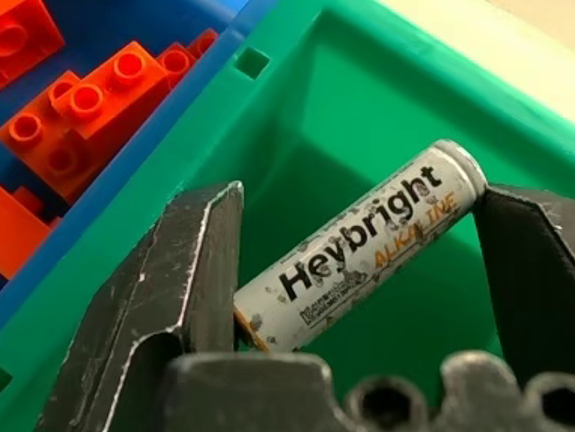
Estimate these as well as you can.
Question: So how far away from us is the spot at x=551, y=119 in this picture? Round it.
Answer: In camera coordinates, the spot at x=551, y=119 has a depth of 13 centimetres.

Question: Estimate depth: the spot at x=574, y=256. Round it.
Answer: The distance between the lens and the spot at x=574, y=256 is 7 centimetres.

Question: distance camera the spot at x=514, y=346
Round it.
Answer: The spot at x=514, y=346 sits 9 centimetres from the camera.

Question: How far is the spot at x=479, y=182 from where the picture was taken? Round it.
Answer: From where the picture was taken, the spot at x=479, y=182 is about 11 centimetres away.

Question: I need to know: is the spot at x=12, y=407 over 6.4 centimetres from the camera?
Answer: Yes

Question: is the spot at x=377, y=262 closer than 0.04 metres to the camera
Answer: No

